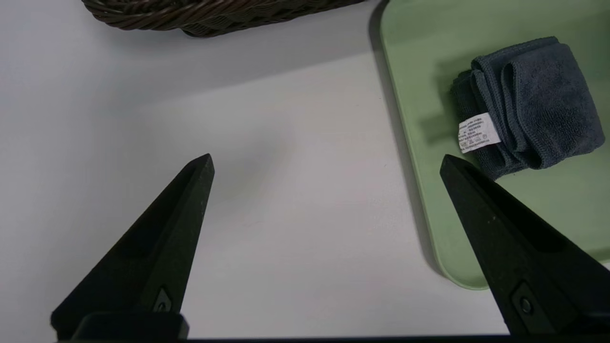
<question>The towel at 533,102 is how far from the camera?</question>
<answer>around 0.23 m</answer>
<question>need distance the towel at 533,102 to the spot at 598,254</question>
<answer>around 0.15 m</answer>
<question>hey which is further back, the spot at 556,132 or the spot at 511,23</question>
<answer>the spot at 511,23</answer>
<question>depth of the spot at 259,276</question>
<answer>around 0.28 m</answer>
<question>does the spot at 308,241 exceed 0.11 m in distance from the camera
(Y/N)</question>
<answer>Y</answer>
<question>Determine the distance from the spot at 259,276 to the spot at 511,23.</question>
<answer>around 0.32 m</answer>
